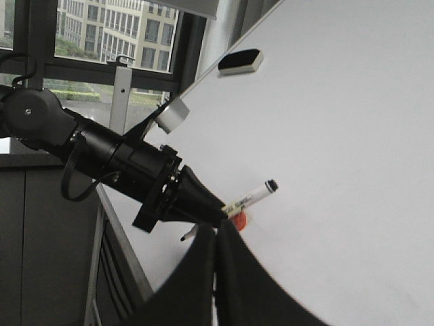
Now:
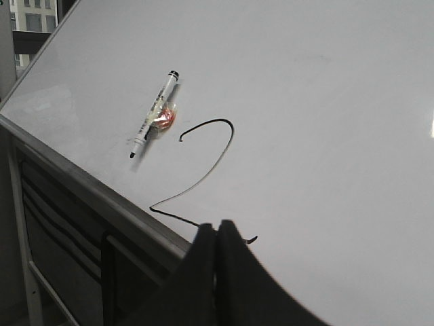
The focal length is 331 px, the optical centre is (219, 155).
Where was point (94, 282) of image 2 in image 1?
out of view
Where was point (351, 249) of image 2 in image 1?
out of view
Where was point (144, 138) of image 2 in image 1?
hidden
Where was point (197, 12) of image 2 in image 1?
[289, 160]
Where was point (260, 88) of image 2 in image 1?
[334, 296]
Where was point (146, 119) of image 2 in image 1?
hidden
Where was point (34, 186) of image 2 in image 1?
[111, 248]
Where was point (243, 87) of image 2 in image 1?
[317, 282]
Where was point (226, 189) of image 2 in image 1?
out of view
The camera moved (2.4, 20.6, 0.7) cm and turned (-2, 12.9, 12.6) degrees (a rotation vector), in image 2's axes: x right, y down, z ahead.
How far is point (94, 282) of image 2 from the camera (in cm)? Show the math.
Same point in image 1: out of view, so can't triangulate
Depth by eye ≈ 62.1 cm
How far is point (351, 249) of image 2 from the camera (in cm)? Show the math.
Same point in image 1: out of view, so can't triangulate
Depth by eye ≈ 28.3 cm
